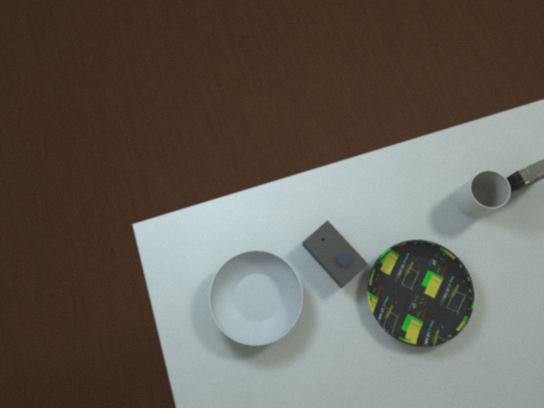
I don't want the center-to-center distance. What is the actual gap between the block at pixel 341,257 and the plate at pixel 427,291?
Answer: Around 9 mm.
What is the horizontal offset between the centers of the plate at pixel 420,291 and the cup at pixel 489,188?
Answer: Around 187 mm.
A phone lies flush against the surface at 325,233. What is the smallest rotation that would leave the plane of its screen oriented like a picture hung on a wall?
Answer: Around 89°.
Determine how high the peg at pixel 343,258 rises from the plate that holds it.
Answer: Around 7 mm.
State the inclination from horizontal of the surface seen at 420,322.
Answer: Around 0°.
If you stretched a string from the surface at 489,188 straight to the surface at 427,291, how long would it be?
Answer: Around 205 mm.
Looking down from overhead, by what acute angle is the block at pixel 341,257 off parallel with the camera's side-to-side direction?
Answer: Around 49°.
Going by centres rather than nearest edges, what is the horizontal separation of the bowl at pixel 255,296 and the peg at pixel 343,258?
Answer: Around 150 mm.
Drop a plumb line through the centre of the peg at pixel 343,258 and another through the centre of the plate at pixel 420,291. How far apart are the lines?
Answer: Around 133 mm.
